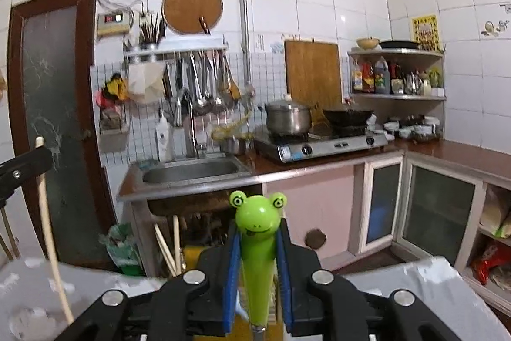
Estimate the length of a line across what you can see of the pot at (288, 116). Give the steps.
True span ≈ 22.9 cm
Opposite edges: (266, 120), (310, 117)
Span in pixels = √((310 − 266)² + (120 − 117)²) = 44 px
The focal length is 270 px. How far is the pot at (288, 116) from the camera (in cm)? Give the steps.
Distance from the camera = focal length × true span ÷ span in pixels = 270 × 22.9 ÷ 44 = 140.5 cm
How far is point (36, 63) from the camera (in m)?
1.149
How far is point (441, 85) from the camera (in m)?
1.565
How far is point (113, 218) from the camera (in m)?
1.488
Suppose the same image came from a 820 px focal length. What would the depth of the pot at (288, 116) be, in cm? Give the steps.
Distance from the camera = focal length × true span ÷ span in pixels = 820 × 22.9 ÷ 44 = 426.8 cm
